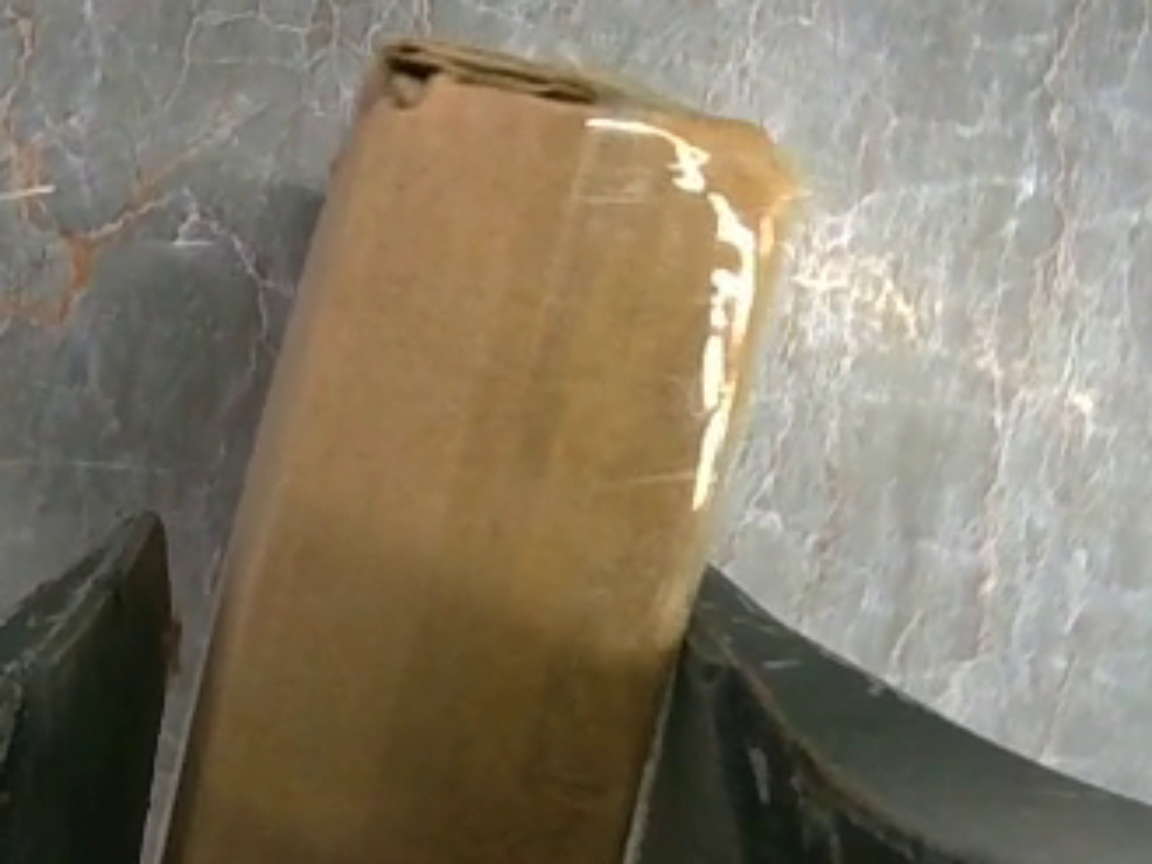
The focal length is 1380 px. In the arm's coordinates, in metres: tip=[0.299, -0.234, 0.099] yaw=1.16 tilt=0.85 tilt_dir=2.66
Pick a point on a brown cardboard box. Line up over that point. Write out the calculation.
Brown cardboard box: pixel (505, 337)
Going straight down, the gripper lands at: (381, 553)
Error right in the picture: about 0.006 m
Error up in the picture: about 0.023 m
Picture right, in the arm's axes = (cos(yaw), sin(yaw)) = (cos(1.16), sin(1.16)) = (0.399, 0.917)
Picture up, in the arm's axes = (-sin(yaw), cos(yaw)) = (-0.917, 0.399)
Move = error right * picture right + error up * picture up = 0.006 * (0.399, 0.917) + 0.023 * (-0.917, 0.399) = (-0.019, 0.015) m
Goal = tip + move = (0.299, -0.234) + (-0.019, 0.015) = (0.280, -0.219) m
Length of the move = sqrt((-0.019)^2 + 0.015^2) = 0.024 m
Lined up before the move (within 0.02 m)? 0.024 >= 0.02, so no
